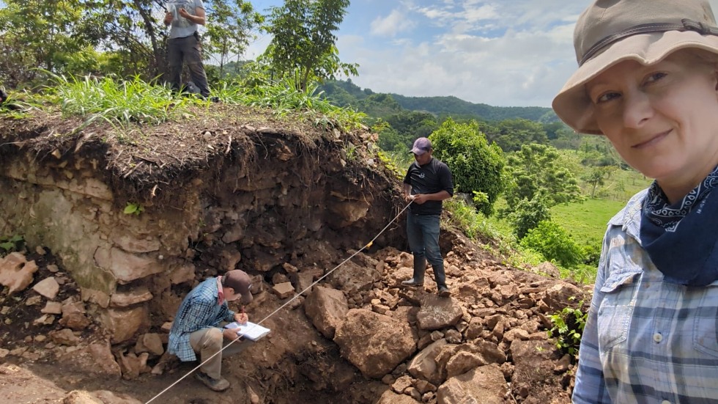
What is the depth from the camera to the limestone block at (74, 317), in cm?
372.1
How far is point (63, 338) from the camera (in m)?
3.62
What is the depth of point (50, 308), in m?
3.74
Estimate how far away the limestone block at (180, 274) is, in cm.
411.7
